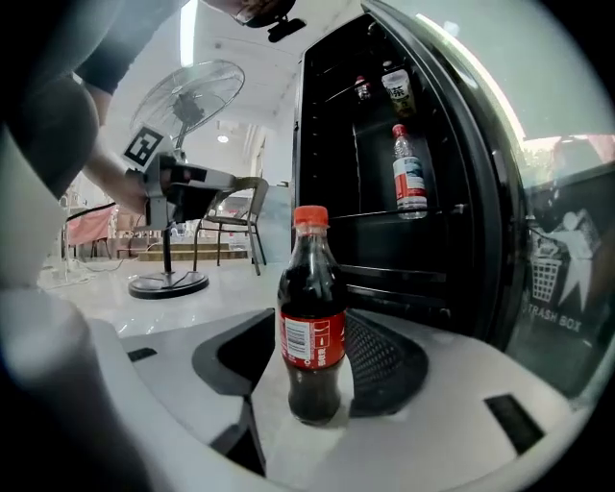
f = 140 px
1. Where along the depth axis is the point at (204, 247), counting from the camera? I need it in mm.
About 1881 millimetres
2. depth of the point at (302, 108)
I need it in mm.
About 349 millimetres
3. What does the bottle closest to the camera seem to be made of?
It seems to be made of clear plastic.
4. Depth estimate for the fridge at (327, 124), please. I need it in mm.
About 421 millimetres
5. Estimate how far the point at (204, 247) lies from the fridge at (327, 124) in the physical scene. I need it in mm.
About 2249 millimetres
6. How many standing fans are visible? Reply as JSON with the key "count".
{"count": 1}
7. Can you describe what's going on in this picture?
A bottle of dark drink with a red cap and red label stands between the dark jaws of a gripper in the foreground. Behind it is an open black fridge with a few more bottles on its shelves. To the left are a standing fan, a metal chair and part of a person's arm in a bright room.
